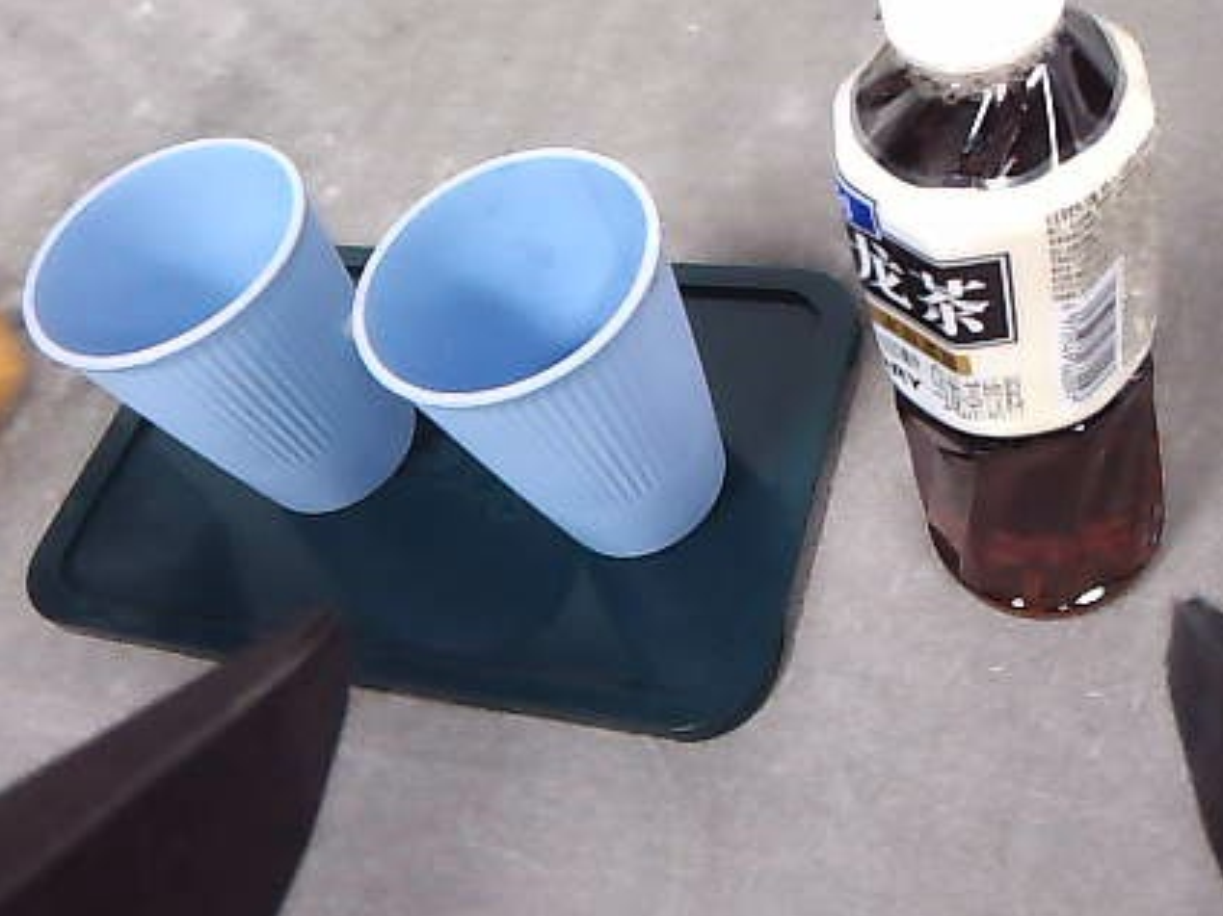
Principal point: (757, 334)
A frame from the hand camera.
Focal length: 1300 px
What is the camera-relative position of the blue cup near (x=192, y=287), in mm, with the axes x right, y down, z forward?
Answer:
[-175, -14, 405]
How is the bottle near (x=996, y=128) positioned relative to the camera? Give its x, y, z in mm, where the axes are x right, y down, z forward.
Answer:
[41, -36, 226]
